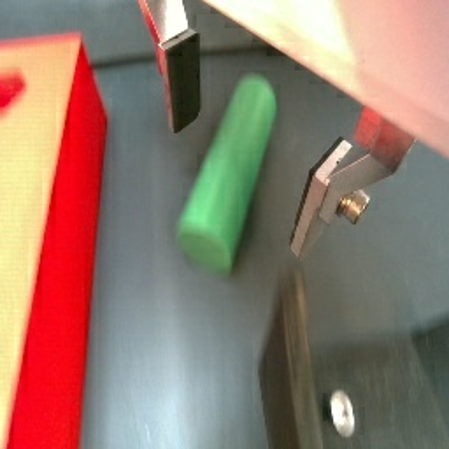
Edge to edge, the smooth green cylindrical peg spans 0.031 m.
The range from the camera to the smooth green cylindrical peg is 0.139 m.
